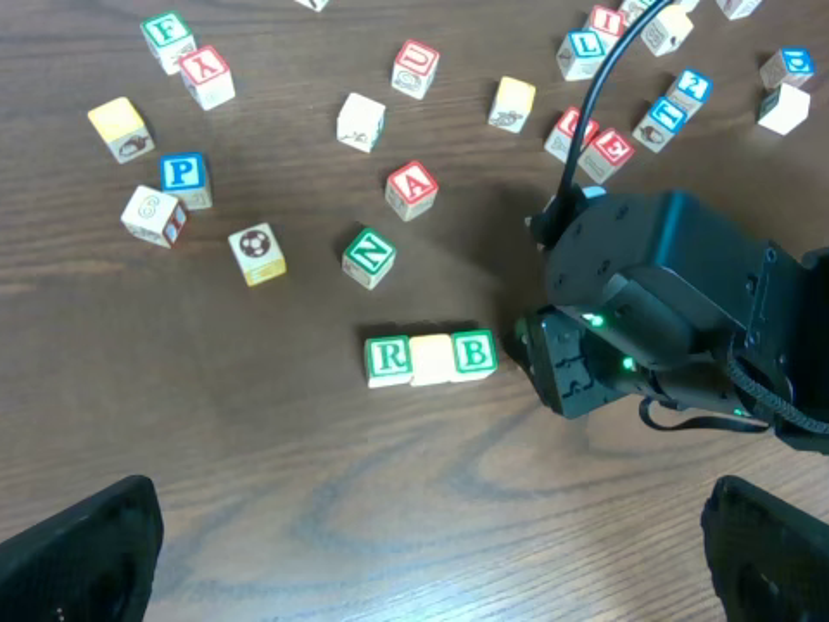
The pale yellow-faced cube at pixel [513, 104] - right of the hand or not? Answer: Yes.
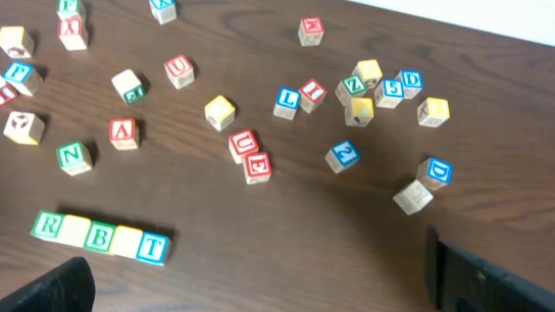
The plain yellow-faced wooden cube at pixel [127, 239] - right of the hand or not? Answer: No.
